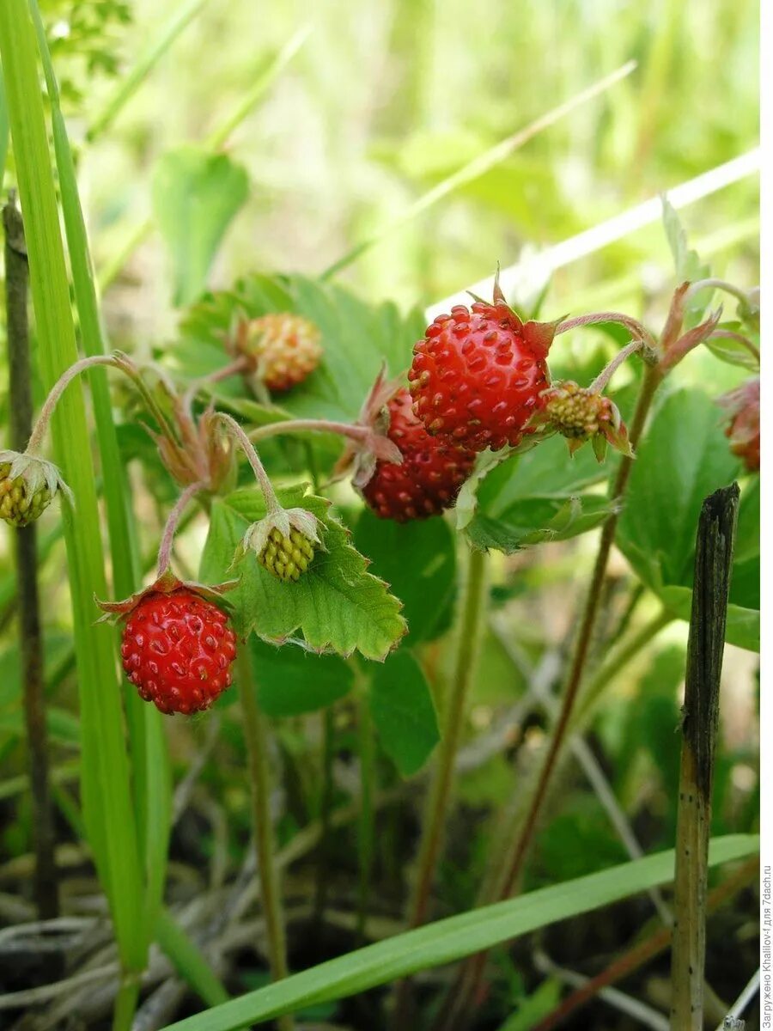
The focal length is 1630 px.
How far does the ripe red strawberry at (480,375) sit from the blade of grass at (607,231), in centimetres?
6.6 cm
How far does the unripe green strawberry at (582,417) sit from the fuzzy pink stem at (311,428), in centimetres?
3.2 cm
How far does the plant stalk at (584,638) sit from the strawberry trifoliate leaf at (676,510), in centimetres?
2.4 cm
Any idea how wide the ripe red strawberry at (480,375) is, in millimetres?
13 mm
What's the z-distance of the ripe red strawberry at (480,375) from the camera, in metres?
0.142 m
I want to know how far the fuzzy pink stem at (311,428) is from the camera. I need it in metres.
0.163 m
